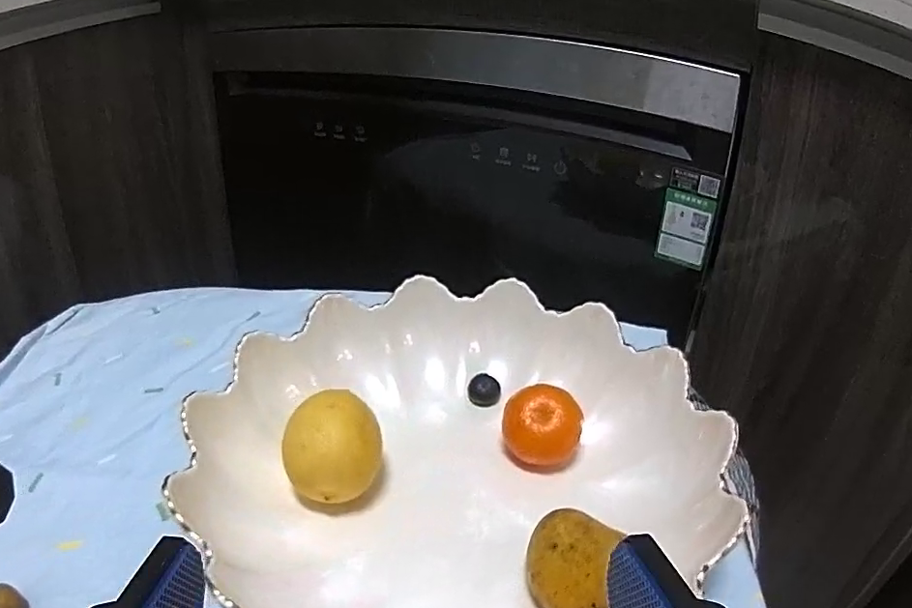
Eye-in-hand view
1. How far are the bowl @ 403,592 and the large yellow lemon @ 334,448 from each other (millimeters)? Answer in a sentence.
distance from the bowl @ 403,592 to the large yellow lemon @ 334,448 is roughly 82 mm
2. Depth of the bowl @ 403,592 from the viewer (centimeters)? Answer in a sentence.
The z-distance from the camera to the bowl @ 403,592 is 27.9 cm.
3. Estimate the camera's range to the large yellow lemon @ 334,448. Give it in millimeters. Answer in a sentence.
The large yellow lemon @ 334,448 appears at a camera distance of 306 mm.
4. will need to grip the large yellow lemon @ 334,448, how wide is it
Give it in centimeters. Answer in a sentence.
Edge to edge, the large yellow lemon @ 334,448 spans 5.4 cm.
